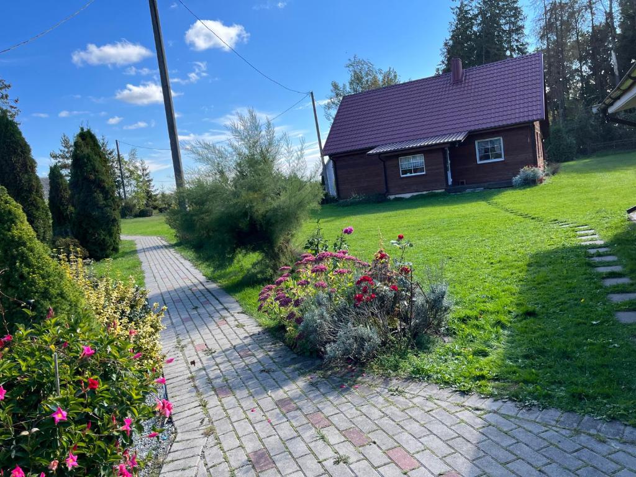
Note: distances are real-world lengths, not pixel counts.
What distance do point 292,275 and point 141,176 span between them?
1912 inches

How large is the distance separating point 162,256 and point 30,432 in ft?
44.2

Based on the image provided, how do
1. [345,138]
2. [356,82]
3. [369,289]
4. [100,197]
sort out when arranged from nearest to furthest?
[369,289]
[100,197]
[345,138]
[356,82]

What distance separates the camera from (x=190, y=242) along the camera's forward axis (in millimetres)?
8805

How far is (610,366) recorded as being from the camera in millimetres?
3480

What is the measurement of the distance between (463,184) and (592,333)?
1842 centimetres

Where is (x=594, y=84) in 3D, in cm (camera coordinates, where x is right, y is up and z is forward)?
(2620, 1459, 4175)

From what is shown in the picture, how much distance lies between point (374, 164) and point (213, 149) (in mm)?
16233

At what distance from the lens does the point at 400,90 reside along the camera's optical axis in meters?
25.9

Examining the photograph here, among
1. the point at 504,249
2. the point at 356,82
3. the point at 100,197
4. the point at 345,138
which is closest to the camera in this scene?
the point at 504,249

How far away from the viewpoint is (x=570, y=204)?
39.5 feet

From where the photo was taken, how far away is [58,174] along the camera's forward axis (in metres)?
17.9

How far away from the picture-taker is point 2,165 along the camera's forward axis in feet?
44.4

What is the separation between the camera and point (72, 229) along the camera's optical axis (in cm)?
1648

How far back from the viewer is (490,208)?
14031 mm

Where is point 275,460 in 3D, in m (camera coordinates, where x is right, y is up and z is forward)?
(-0.29, -1.49, 2.95)

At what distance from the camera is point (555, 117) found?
4641cm

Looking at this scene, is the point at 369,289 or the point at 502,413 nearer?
the point at 502,413

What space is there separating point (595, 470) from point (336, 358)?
2.45 metres

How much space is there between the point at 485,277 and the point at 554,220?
474 centimetres

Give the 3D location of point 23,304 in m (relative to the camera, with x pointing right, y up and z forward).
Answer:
(-2.13, -0.47, 3.17)

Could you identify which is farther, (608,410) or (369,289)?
(369,289)

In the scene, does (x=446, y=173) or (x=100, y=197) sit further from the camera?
(x=446, y=173)
